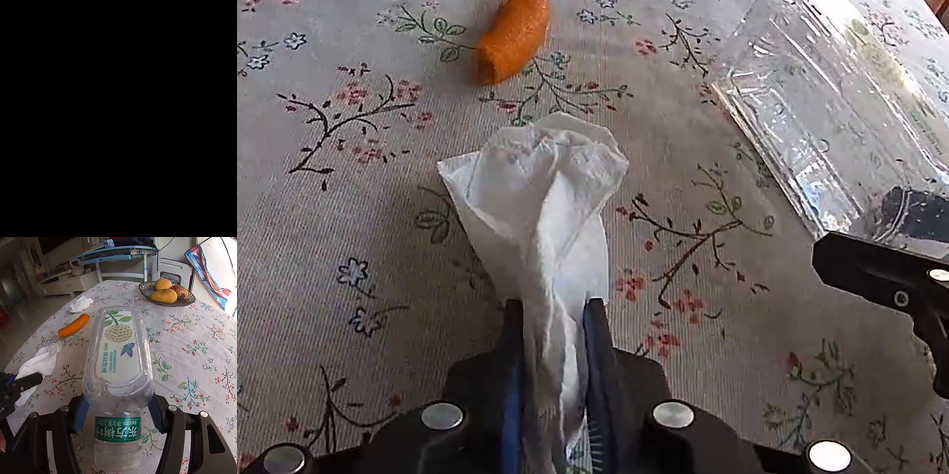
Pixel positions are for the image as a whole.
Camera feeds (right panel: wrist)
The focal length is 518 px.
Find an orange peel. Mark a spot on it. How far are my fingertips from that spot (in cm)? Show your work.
Where the fingertips would meet: pixel (546, 321), depth: about 13.1 cm
Orange peel: pixel (515, 29), depth: about 18.2 cm
Ahead = object depth - fingertip depth = 18.2 - 13.1 = 5.1 cm
Right of the fingertips: about -1.1 cm
Down from the fingertips: about -9.2 cm
Total distance = sqrt(ahead^2 + right^2 + down^2) = sqrt(5.1^2 + (-1.1)^2 + (-9.2)^2) = 10.6 cm
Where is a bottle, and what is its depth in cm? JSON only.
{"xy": [840, 111], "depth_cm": 14.3}
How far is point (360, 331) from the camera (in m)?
0.12
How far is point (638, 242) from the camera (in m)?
0.15
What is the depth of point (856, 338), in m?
0.15
